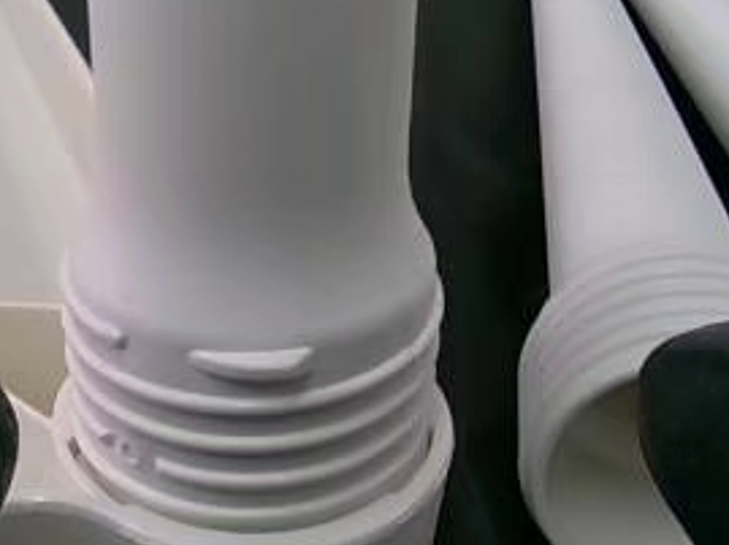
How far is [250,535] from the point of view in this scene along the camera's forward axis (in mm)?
135

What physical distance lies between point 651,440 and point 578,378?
53mm

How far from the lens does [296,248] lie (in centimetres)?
12.5

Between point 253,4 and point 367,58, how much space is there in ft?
0.050

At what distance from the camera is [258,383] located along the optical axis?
12.8cm

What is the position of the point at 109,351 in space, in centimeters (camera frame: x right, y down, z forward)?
(-3.1, 0.9, 13.1)

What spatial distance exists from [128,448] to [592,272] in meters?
0.080

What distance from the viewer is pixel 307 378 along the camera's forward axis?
0.424ft

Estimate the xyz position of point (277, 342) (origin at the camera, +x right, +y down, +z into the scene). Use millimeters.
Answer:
(-10, 8, 127)

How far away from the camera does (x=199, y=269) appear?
0.125 meters

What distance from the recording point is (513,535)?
0.598ft

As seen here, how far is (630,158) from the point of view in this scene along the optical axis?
23.4 centimetres

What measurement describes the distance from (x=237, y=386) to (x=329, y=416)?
12mm

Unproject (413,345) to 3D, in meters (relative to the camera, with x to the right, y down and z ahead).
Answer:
(0.006, 0.009, 0.138)

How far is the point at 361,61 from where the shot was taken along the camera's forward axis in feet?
0.394

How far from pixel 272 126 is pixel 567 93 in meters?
0.177

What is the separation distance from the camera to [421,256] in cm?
14.1

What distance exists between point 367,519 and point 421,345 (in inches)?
0.90
